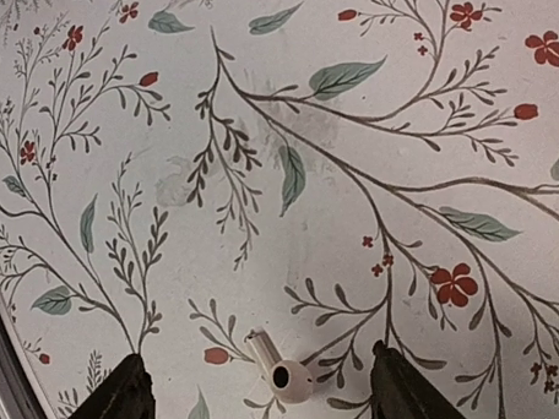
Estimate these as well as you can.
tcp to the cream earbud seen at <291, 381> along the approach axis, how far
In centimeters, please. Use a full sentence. The approach-axis offset between the TCP and the cream earbud seen at <291, 381> is 2.0cm.
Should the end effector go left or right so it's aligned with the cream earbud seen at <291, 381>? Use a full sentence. Relative to the end effector, the cream earbud seen at <291, 381> falls on the right.
